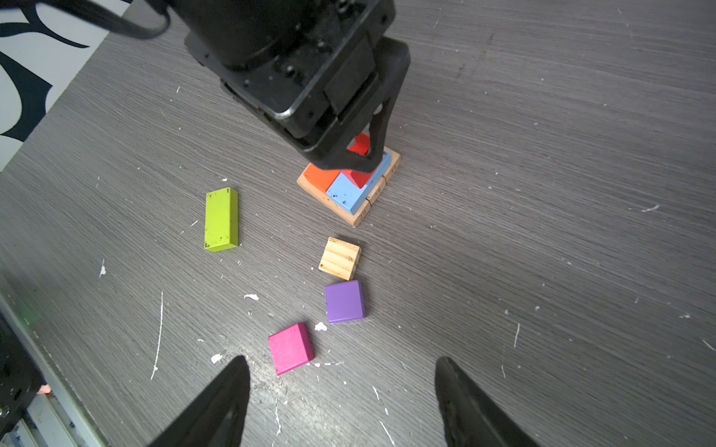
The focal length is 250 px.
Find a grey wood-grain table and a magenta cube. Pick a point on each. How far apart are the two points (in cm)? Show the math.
Grey wood-grain table: pixel (543, 194), depth ≈ 21.0 cm
Magenta cube: pixel (290, 348), depth ≈ 20.9 cm
Gap in the image plane ≈ 24.3 cm
Depth gap = 21.0 - 20.9 = 0.1 cm
Straight-line distance = √(gap in the image plane² + depth gap²) = √(24.3² + 0.1²) = 24.3 cm
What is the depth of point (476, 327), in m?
0.194
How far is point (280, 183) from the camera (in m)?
0.275
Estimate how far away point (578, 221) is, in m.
0.198
